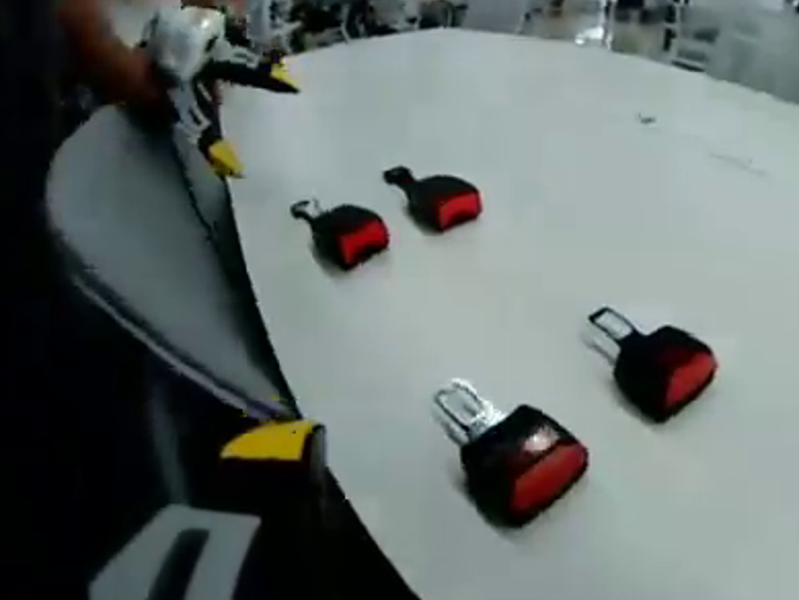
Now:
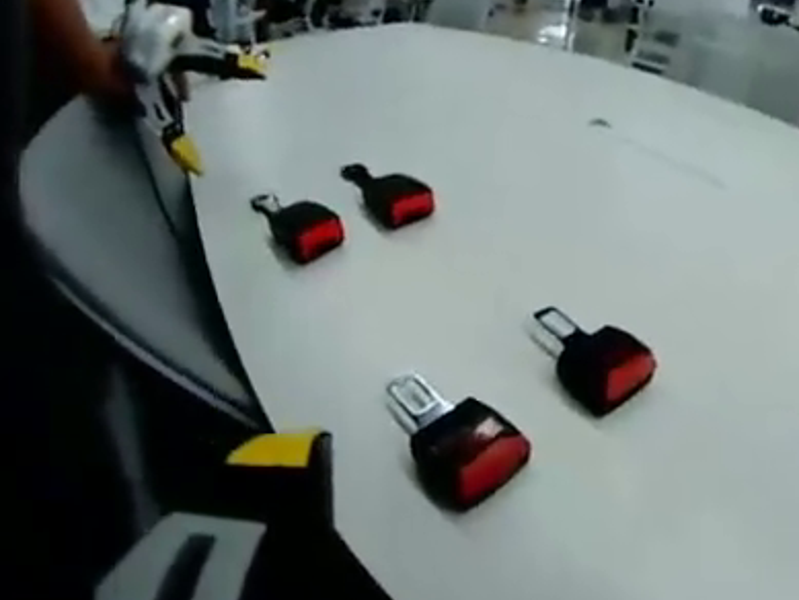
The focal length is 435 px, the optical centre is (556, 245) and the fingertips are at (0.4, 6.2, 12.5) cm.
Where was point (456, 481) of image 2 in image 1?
[510, 494]
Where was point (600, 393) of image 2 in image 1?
[660, 397]
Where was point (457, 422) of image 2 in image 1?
[510, 431]
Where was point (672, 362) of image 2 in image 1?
[734, 360]
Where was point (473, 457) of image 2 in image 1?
[528, 467]
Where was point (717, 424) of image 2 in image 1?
[785, 422]
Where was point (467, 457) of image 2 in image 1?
[521, 468]
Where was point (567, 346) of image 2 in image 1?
[624, 348]
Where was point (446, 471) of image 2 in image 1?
[499, 483]
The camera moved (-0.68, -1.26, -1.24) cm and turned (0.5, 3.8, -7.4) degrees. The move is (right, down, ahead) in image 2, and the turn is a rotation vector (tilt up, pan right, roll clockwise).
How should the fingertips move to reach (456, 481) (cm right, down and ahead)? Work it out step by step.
In image 1: (510, 494)
Lens distortion: too large to triangulate
Estimated depth ≈ 18.7 cm
Right of the camera ≈ -4.9 cm
Down from the camera ≈ 11.6 cm
From the fingertips = (right, down, depth) − fingertips = (-4.9, 11.6, 18.7) − (0.4, 6.2, 12.5) = (-5.3, 5.4, 6.2) cm
Between the fingers? no
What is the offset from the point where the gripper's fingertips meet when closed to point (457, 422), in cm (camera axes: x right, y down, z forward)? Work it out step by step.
In image 1: (510, 431)
Lens distortion: too large to triangulate
Estimated depth ≈ 20.8 cm
Right of the camera ≈ -5.1 cm
Down from the camera ≈ 9.2 cm
From the fingertips = (right, down, depth) − fingertips = (-5.1, 9.2, 20.8) − (0.4, 6.2, 12.5) = (-5.5, 3.0, 8.3) cm
Between the fingers? no
